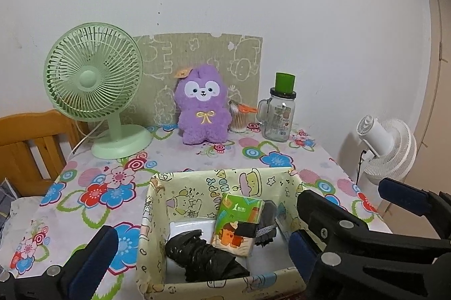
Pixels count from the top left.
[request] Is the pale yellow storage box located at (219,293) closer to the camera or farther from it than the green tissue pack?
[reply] Closer.
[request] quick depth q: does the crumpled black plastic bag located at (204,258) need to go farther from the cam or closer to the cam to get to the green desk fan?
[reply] Farther.
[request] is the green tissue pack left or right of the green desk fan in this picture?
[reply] Right.
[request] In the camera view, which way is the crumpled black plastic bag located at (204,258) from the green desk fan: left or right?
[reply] Right.
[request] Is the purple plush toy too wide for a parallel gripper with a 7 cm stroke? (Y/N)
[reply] Y.
